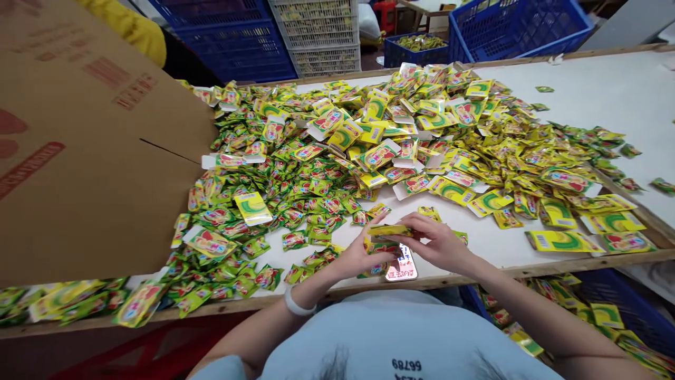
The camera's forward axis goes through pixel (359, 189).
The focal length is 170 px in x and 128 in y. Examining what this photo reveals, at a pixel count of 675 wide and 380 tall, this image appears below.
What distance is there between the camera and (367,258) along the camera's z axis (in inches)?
9.61

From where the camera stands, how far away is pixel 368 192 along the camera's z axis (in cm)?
46.2

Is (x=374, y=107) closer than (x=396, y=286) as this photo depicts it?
No

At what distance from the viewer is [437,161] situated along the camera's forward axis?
0.449 metres

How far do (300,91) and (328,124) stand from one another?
560 millimetres

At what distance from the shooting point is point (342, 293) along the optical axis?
1.097 feet

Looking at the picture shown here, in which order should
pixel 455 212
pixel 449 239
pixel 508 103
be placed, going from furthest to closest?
pixel 508 103
pixel 455 212
pixel 449 239

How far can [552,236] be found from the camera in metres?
0.385

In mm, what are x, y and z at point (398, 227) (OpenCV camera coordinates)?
(55, 73, 240)

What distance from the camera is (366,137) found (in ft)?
1.376

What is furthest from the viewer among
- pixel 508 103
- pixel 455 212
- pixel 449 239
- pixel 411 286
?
pixel 508 103

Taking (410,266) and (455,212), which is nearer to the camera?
(410,266)

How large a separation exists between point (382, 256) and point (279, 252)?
29.7 centimetres

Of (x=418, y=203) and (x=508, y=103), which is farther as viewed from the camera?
(x=508, y=103)

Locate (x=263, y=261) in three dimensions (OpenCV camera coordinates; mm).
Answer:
(-236, 234, 407)

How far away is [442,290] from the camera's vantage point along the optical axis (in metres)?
0.444

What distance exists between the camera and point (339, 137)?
0.440 metres

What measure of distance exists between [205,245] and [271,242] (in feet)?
0.441

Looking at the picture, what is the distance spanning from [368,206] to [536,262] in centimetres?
42.2

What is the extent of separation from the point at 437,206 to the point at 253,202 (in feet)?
1.604

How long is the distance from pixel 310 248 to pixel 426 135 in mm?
506

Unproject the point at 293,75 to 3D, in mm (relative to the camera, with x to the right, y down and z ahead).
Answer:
(-562, -1262, 1410)

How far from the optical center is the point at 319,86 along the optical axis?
81.1 cm
